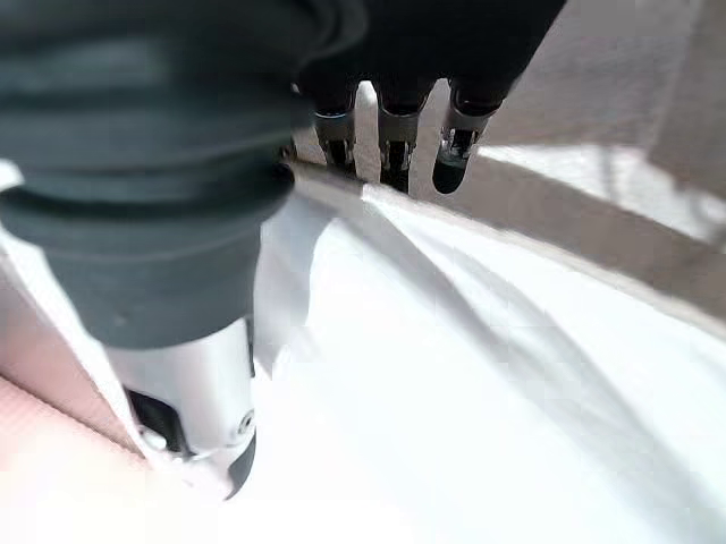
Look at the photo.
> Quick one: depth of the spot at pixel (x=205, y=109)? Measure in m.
0.060 meters
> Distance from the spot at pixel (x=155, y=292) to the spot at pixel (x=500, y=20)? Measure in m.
0.121 meters
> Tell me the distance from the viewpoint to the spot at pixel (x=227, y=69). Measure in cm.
6.0 centimeters
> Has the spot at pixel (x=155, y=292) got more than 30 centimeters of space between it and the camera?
no
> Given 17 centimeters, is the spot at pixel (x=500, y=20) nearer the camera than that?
yes
